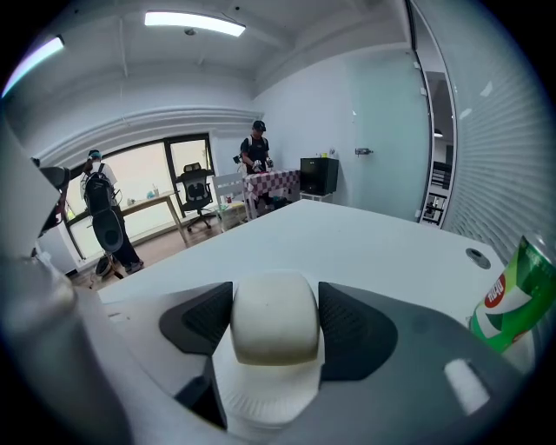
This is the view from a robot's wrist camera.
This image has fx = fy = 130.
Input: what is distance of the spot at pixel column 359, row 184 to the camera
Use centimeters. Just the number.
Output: 162.3
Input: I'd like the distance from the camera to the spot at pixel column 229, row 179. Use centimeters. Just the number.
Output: 145.5
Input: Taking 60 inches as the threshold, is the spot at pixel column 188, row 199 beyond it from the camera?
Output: yes
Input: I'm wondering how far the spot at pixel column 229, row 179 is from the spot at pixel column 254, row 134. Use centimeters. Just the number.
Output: 105.4
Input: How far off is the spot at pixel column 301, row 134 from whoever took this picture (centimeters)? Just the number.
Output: 197.9
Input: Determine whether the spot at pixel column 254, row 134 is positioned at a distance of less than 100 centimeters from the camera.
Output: no
